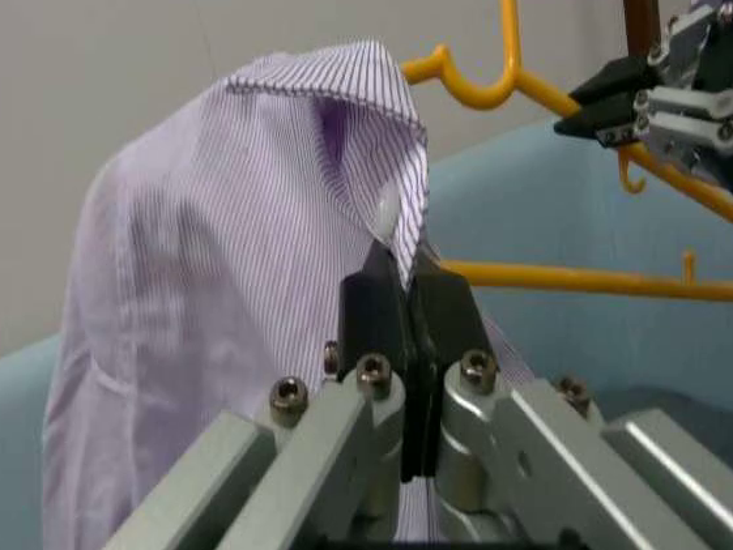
Of the spot at pixel (242, 180) and the spot at pixel (146, 116), nearest the camera position is the spot at pixel (242, 180).
Measured in 3D, the distance from the spot at pixel (396, 45) to the spot at pixel (242, 180) is 26 inches.
Of the two, the spot at pixel (396, 45) and the spot at pixel (336, 222), the farther is the spot at pixel (396, 45).
The spot at pixel (146, 116) and the spot at pixel (393, 195) sit about 26 inches from each other.
The distance from the spot at pixel (328, 179) to the spot at pixel (290, 331) is 2 inches.
The estimated depth of the spot at pixel (290, 331) from the camera is 7 inches.
The photo places the spot at pixel (328, 179) at a depth of 7 inches.
